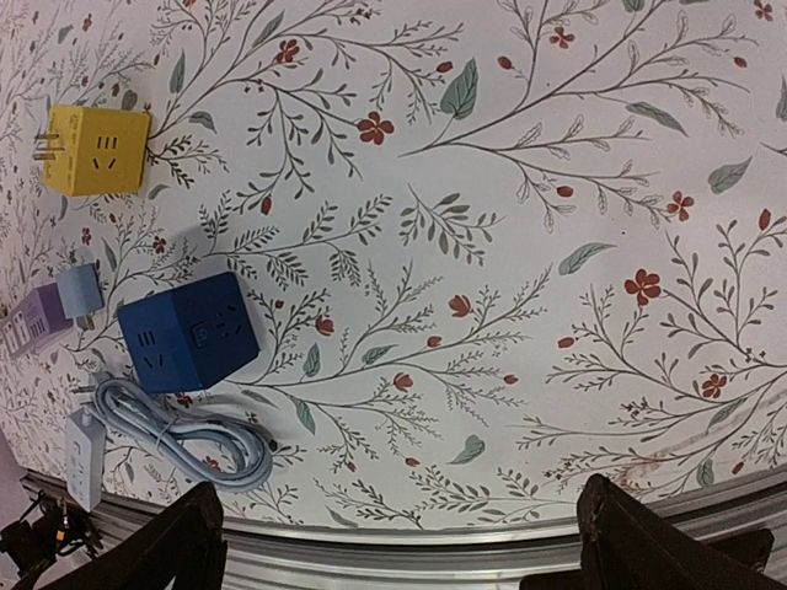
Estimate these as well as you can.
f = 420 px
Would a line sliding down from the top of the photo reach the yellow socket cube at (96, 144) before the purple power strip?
yes
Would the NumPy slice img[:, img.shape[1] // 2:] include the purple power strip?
no
